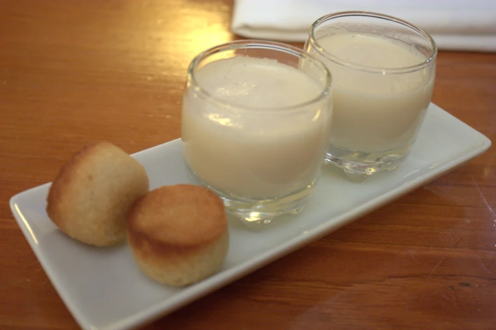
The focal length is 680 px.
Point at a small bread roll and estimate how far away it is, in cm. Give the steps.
Position in the image: (97, 193)
Endpoints: (70, 236), (123, 152)
Size in the image = √((123 - 70)² + (236 - 152)²) = 99 px
Actual size ≈ 3.7 cm
Depth = focal length × actual size / size in the image = 680 × 3.7 / 99 = 25.4 cm
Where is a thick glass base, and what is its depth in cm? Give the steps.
Position in the image: (260, 206)
Endpoints: (192, 179), (303, 207)
Size in the image = √((303 - 192)² + (207 - 179)²) = 114 px
Actual size ≈ 4.6 cm
Depth = focal length × actual size / size in the image = 680 × 4.6 / 114 = 27.4 cm
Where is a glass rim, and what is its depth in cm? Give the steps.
Position in the image: (264, 47)
Endpoints: (188, 68), (331, 77)
Size in the image = √((331 - 188)² + (77 - 68)²) = 143 px
Actual size ≈ 5.9 cm
Depth = focal length × actual size / size in the image = 680 × 5.9 / 143 = 28.1 cm
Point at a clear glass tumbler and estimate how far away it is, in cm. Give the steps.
Position in the image: (256, 126)
Endpoints: (250, 40), (264, 222)
Size in the image = √((264 - 250)² + (222 - 40)²) = 183 px
Actual size ≈ 7.1 cm
Depth = focal length × actual size / size in the image = 680 × 7.1 / 183 = 26.4 cm
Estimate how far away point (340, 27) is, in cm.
32.6
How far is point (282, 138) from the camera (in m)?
0.252
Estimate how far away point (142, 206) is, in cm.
24.9
